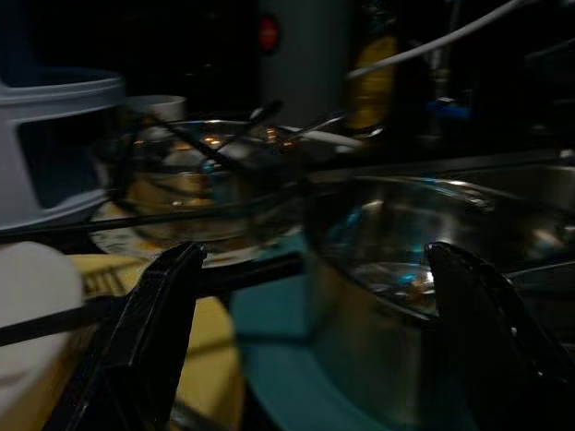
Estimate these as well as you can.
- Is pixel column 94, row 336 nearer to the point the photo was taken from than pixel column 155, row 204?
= Yep
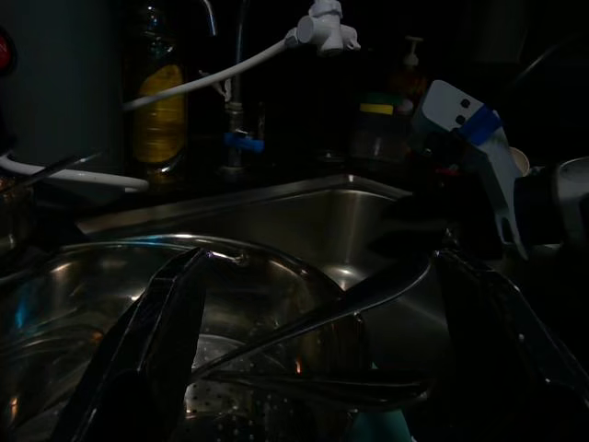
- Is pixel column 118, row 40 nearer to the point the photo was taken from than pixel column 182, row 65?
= Yep
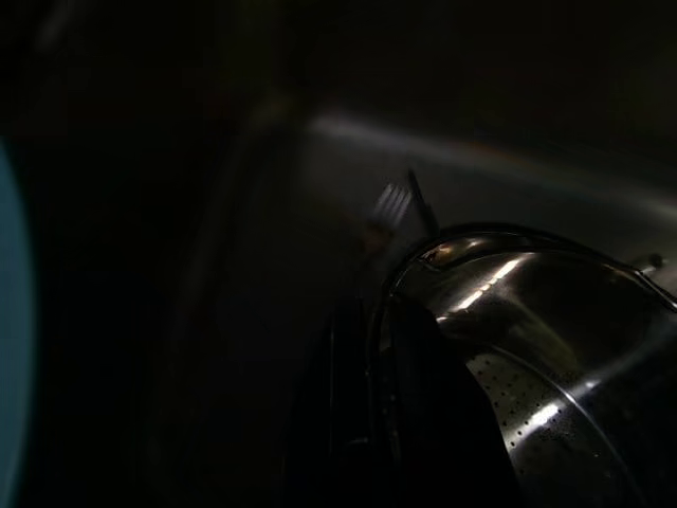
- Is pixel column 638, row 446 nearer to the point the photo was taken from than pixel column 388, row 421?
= Nope
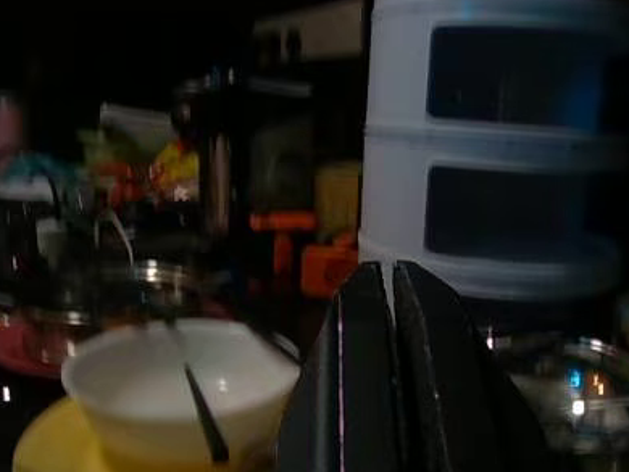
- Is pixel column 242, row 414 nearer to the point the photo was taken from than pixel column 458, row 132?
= Yep
